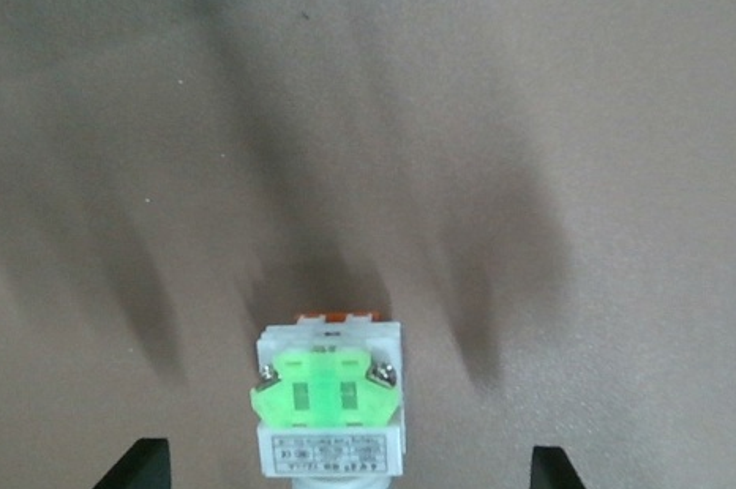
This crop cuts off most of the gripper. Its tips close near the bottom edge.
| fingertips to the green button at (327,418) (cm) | 2.3 |
